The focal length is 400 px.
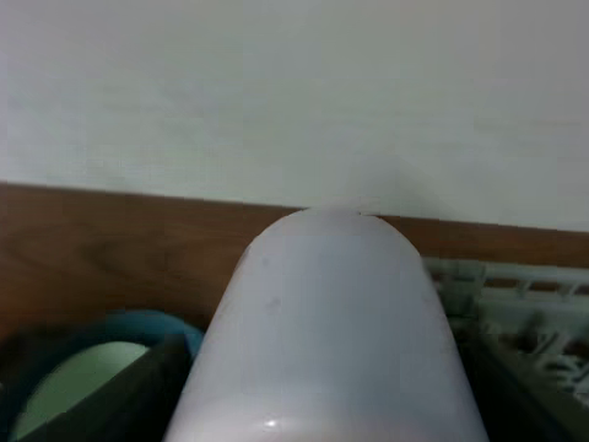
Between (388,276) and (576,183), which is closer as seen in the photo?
(388,276)

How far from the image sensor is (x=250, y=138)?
483 millimetres

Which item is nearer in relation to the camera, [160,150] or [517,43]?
[517,43]

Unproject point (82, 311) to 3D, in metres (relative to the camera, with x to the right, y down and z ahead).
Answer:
(-0.238, 0.102, 0.462)

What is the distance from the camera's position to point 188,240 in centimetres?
52.6

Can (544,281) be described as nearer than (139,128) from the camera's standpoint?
Yes

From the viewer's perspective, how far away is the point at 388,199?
50.8 centimetres

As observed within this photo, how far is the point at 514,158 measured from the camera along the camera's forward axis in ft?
1.406

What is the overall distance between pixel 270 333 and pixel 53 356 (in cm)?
37.9

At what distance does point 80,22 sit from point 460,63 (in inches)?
15.28

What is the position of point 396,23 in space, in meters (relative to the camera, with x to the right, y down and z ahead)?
(0.094, -0.181, 0.358)

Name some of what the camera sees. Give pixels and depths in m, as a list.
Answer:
- pink cup [322,332]: 0.074 m
- back wall [296,85]: 0.421 m

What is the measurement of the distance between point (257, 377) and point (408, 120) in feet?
1.312

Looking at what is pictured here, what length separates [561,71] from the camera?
355 millimetres

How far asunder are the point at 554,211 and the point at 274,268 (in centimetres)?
49.6

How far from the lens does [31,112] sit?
0.524 meters

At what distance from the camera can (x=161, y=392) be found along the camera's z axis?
0.079 m

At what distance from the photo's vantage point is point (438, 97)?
39.8 cm
